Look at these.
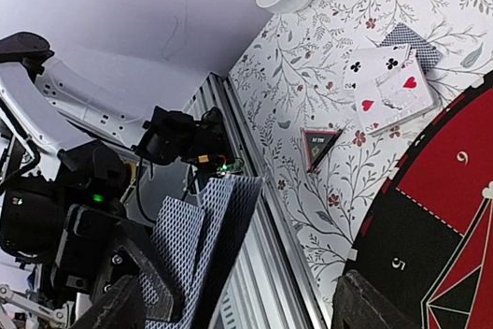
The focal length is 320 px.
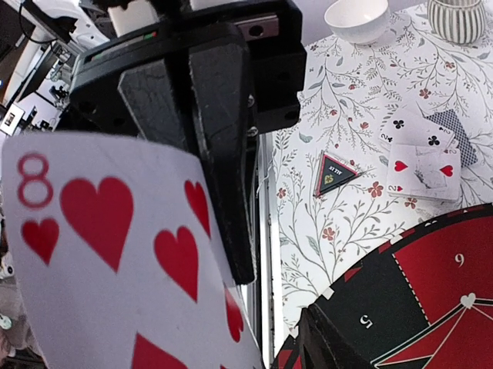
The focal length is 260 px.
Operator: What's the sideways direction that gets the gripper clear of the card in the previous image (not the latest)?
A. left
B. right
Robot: A
